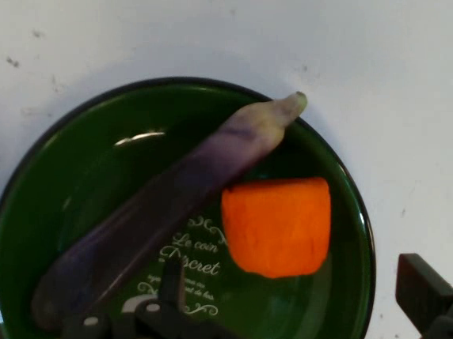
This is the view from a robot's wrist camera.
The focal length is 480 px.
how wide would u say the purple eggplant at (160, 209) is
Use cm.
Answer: Roughly 2.9 cm.
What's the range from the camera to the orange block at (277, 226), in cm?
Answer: Close to 25.0 cm.
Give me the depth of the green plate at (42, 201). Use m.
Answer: Somewhere near 0.288 m.
